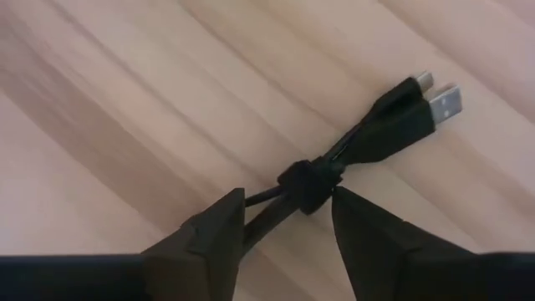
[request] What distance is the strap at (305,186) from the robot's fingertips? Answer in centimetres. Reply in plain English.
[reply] Something like 0.7 cm.
